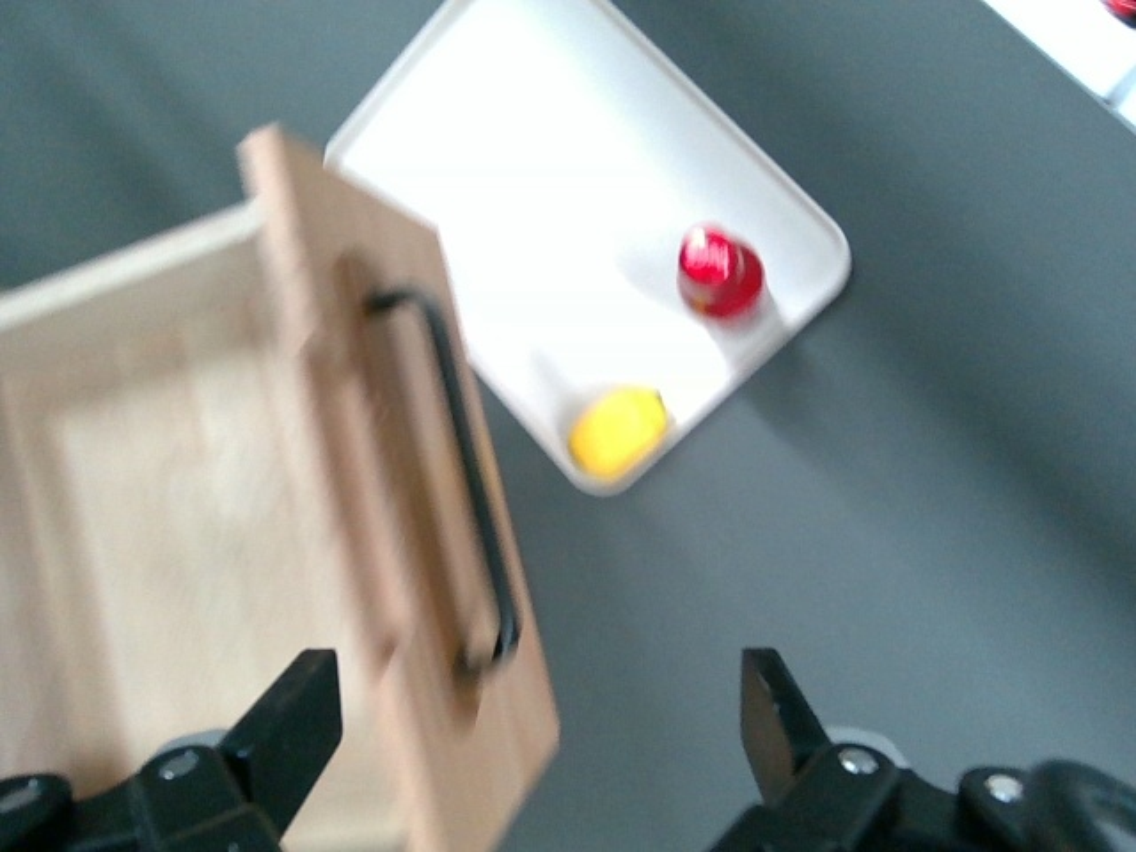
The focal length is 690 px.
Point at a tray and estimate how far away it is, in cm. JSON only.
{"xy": [551, 196], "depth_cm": 54.3}
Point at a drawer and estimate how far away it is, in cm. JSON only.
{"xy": [196, 533], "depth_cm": 36.0}
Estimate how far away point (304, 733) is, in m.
0.123
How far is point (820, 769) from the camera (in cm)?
9.4
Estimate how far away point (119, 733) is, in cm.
37.5
